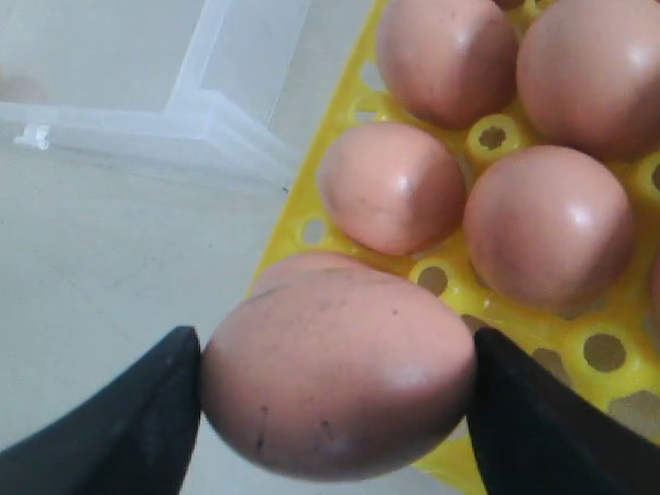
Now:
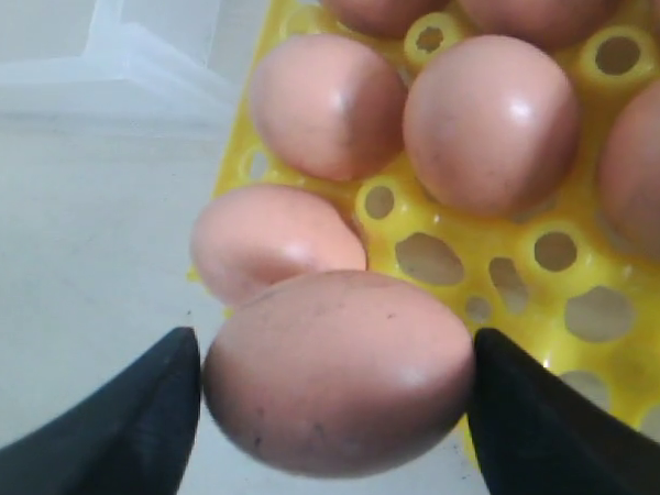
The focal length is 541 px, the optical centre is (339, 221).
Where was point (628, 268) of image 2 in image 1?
out of view
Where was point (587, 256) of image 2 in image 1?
[635, 361]
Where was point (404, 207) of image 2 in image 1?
[456, 289]
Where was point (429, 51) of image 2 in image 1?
[491, 148]
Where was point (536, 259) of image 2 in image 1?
[584, 356]
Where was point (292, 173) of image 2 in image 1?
[347, 242]
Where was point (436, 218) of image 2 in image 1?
[486, 303]
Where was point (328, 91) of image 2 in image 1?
[395, 175]
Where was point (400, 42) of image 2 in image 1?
[463, 135]
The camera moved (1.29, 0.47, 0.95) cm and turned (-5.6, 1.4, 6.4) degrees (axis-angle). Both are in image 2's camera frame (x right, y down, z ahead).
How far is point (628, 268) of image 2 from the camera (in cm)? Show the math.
Same point in image 1: out of view, so can't triangulate
Depth ≈ 12.5 cm
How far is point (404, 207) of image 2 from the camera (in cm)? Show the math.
Same point in image 1: (456, 289)
Lens distortion: small
With the camera's turn undone = (456, 289) rotated by (5.6, -1.4, -6.4) degrees = (445, 223)
Parallax in x = 445 − 404 = 41 px
Pixels from centre = 445 − 339 = 106 px
Depth = (focal length × move right − pixels from centre × move ahead) ÷ parallax = (541 × 1.29 − 106 × 0.95) ÷ 41 = (697.89 − 100.7) ÷ 41 = 597.19 ÷ 41 = 14.6 cm
